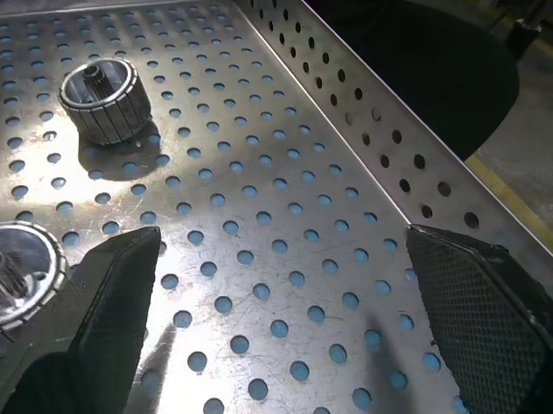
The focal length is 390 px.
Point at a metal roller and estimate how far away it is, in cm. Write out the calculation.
Position in the image: (102, 97)
Opposite edges: (87, 63), (124, 138)
Size in pixels = √((124 - 87)² + (138 - 63)²) = 84 px
True size ≈ 4.1 cm
Depth = focal length · true size / size in pixels = 390 · 4.1 / 84 = 19.0 cm
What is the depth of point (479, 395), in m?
0.073
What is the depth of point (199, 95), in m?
0.229
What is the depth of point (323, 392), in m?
0.132
